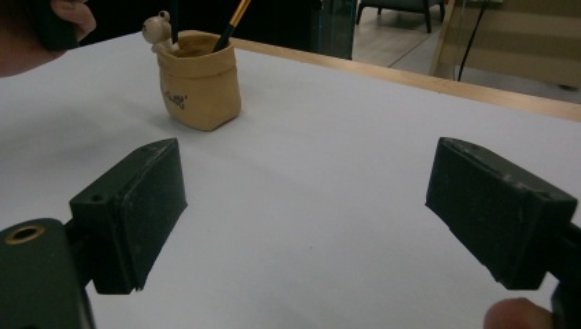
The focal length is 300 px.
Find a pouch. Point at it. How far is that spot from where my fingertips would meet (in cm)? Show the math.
Where the fingertips would meet: at (313, 181), depth ≈ 11.2 cm
Pouch: at (199, 82), depth ≈ 27.2 cm
Ahead = object depth - fingertip depth = 27.2 - 11.2 = 16.0 cm
Right of the fingertips ≈ -9.2 cm
Down from the fingertips ≈ -8.1 cm
Distance = sqrt(ahead^2 + right^2 + down^2) = sqrt(16.0^2 + (-9.2)^2 + (-8.1)^2) = 20.2 cm
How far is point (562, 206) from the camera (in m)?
0.061
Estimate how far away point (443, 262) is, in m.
0.179
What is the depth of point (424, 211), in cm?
21.2
